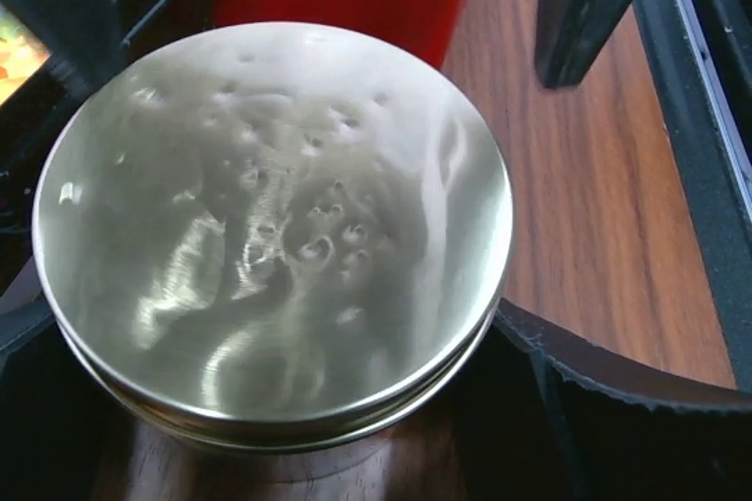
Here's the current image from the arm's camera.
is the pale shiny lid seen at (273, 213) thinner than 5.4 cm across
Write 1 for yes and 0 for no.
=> 0
